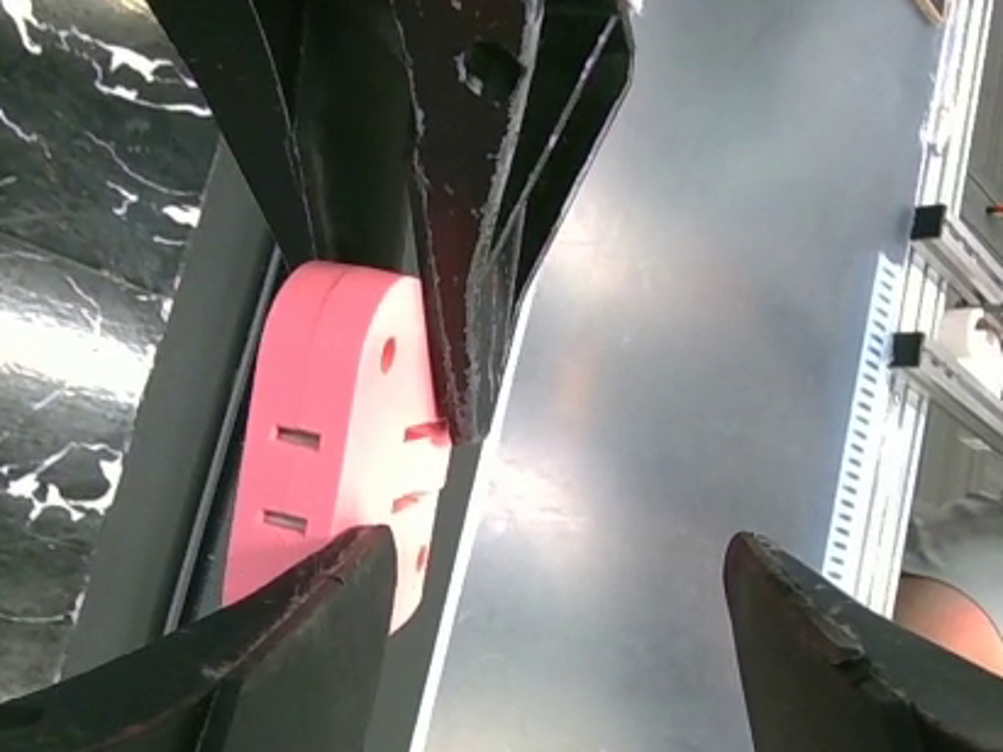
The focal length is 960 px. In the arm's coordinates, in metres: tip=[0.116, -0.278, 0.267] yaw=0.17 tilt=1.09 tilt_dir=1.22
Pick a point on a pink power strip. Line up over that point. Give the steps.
Pink power strip: at (345, 438)
Where the gripper would land: (430, 535)
Gap right in the picture ~ -0.030 m
Gap up in the picture ~ 0.017 m
Picture right, in the arm's axes = (cos(yaw), sin(yaw)) = (cos(0.17), sin(0.17)) = (0.986, 0.169)
Picture up, in the arm's axes = (-sin(yaw), cos(yaw)) = (-0.169, 0.986)
Move = gap right * picture right + gap up * picture up = -0.030 * (0.986, 0.169) + 0.017 * (-0.169, 0.986) = (-0.032, 0.012) m
New position = tip + move = (0.116, -0.278) + (-0.032, 0.012) = (0.084, -0.266) m
Length of the move = sqrt((-0.032)**2 + 0.012**2) = 0.034 m
Lined up before moving (within 0.02 m)? 0.034 >= 0.02, so no
